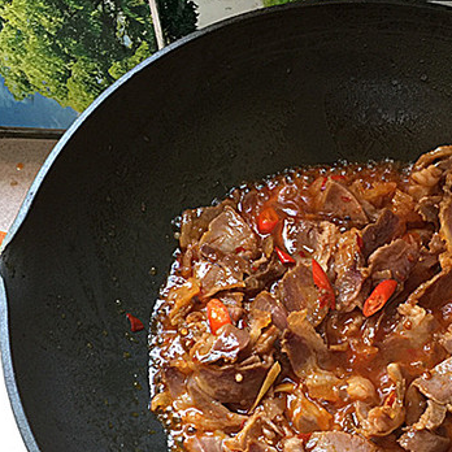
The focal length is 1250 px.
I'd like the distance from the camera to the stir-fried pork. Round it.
Around 0.57 metres
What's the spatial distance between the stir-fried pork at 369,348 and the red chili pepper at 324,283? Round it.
Around 0.04 metres
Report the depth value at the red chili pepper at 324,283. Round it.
Around 0.57 metres
